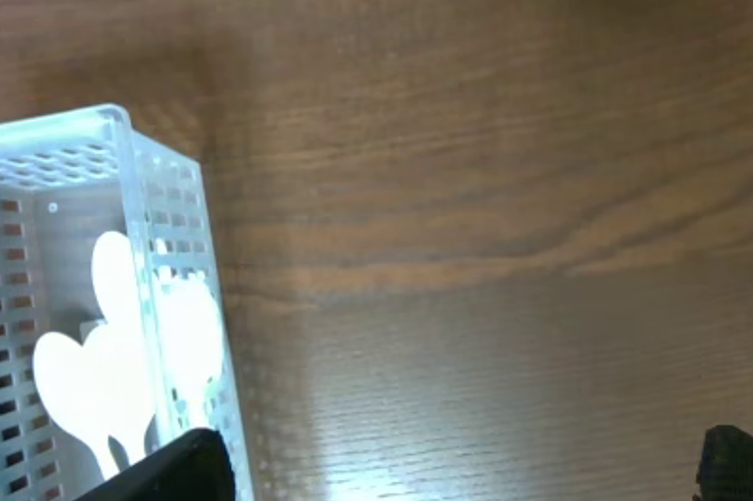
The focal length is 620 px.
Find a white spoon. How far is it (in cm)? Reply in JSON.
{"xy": [73, 405], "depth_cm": 33.7}
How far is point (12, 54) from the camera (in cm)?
35.6
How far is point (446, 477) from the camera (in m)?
0.343
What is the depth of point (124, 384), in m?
0.339
